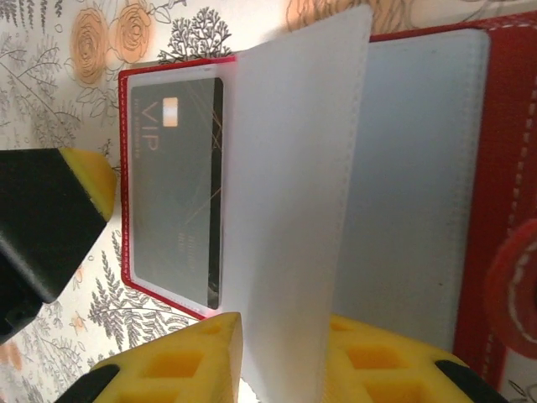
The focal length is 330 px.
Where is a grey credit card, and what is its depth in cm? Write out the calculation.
Position in the image: (176, 117)
Endpoints: (173, 292), (176, 83)
Apparent span = sqrt((176 - 173)**2 + (292 - 83)**2) = 209 px
True span ~ 8.5 cm
Distance = focal length * true span / apparent span = 330 * 8.5 / 209 = 13.4 cm
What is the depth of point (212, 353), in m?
0.068
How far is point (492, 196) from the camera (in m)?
0.075
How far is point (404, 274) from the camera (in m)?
0.088
